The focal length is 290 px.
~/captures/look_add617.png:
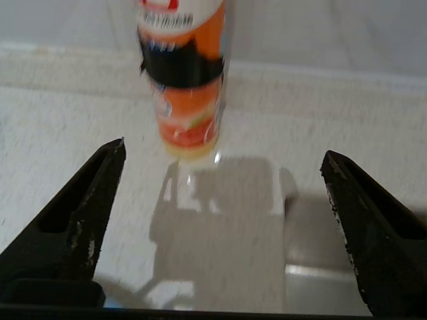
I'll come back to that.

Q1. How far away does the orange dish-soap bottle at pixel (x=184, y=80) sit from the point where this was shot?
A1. 20.7 centimeters

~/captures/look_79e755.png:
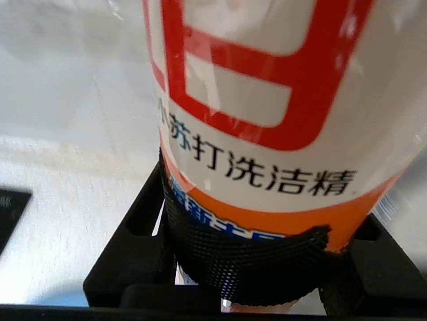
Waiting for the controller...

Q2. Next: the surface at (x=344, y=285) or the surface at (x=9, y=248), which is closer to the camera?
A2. the surface at (x=344, y=285)

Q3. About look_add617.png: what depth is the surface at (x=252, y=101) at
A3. 32.1 centimeters

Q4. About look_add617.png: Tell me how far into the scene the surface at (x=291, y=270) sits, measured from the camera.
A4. 23.1 centimeters

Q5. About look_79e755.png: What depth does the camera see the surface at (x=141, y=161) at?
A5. 52.3 centimeters

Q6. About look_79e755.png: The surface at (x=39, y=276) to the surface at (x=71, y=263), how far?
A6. 4.4 centimeters

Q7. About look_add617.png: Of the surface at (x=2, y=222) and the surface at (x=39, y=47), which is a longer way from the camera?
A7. the surface at (x=39, y=47)

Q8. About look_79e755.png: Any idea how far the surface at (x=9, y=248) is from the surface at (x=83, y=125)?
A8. 21.4 centimeters

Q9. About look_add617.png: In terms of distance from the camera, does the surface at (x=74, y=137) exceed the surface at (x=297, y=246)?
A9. yes

